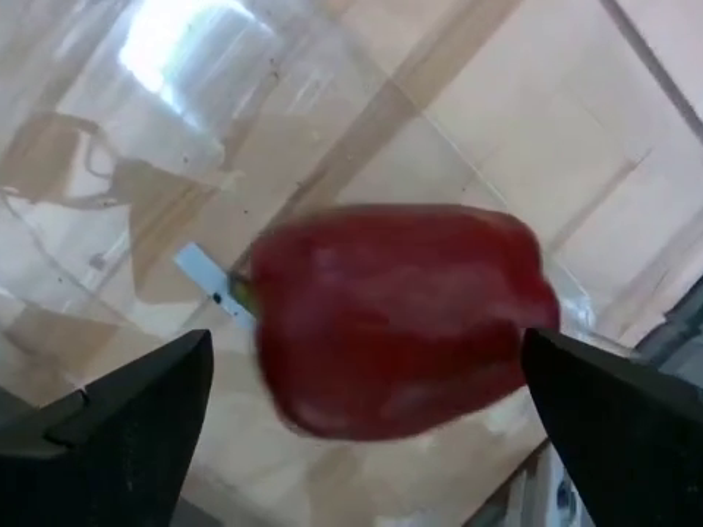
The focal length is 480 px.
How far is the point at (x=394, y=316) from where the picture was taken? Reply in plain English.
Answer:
Close to 11.3 cm.
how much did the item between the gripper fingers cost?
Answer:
can't tell from a photo
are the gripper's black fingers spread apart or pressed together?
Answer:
the black fingers are spread apart.
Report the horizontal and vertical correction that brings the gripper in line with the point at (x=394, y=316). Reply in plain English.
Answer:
0.6 cm right and 0.6 cm up.
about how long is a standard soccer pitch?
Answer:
a standard soccer pitch is about 105 metres long.
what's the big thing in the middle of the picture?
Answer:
a red bell pepper
